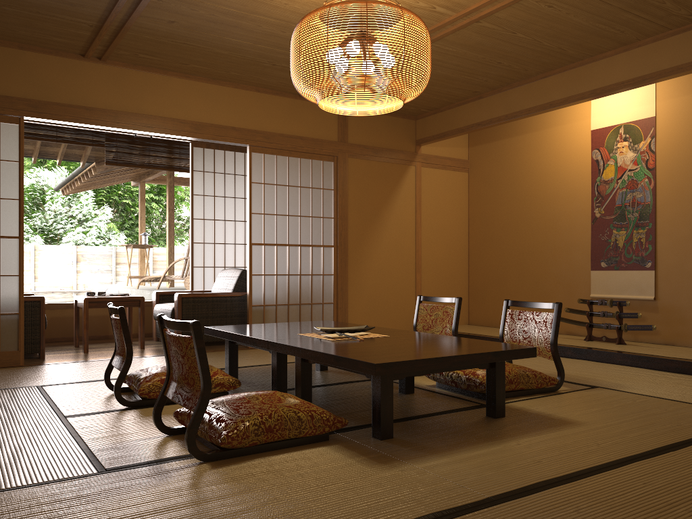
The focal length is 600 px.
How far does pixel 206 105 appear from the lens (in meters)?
5.46

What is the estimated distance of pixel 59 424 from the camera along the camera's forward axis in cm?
287

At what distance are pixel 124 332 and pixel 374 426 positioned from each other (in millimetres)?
1476

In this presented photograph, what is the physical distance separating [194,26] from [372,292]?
10.7 ft

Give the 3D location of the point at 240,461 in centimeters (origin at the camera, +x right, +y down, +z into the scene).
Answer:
(-41, 73, 230)

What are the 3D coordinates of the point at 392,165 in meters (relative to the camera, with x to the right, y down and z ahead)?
(0.51, -1.18, 6.63)

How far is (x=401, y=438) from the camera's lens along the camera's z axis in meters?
2.63

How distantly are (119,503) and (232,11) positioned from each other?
3313 millimetres

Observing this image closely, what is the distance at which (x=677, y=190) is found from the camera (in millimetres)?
5169

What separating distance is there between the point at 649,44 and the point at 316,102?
9.05ft

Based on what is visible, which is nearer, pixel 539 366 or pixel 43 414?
pixel 43 414

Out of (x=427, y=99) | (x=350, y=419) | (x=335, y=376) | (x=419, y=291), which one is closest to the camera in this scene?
(x=350, y=419)

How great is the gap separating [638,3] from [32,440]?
14.2 ft

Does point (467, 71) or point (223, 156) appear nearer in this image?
point (467, 71)

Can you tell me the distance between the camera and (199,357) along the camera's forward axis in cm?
228

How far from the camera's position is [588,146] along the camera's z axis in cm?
590

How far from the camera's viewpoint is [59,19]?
4.19 metres

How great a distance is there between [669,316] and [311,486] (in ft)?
14.3

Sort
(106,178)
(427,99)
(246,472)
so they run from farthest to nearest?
(106,178) → (427,99) → (246,472)

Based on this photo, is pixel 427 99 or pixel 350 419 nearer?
pixel 350 419

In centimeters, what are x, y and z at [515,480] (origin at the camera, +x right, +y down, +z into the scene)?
(60, 73, 210)

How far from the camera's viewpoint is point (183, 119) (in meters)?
5.35

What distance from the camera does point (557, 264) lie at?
244 inches
